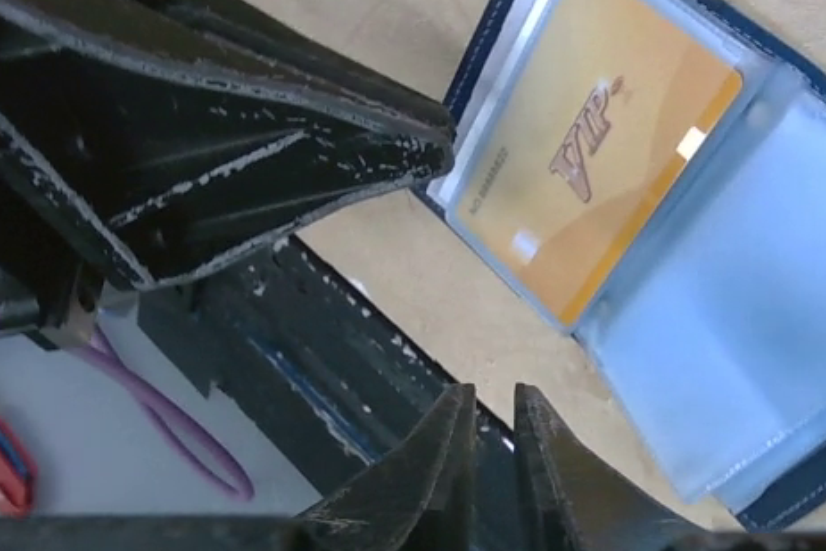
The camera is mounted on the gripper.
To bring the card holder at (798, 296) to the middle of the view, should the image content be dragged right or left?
Left
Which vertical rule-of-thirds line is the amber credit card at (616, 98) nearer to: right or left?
Right
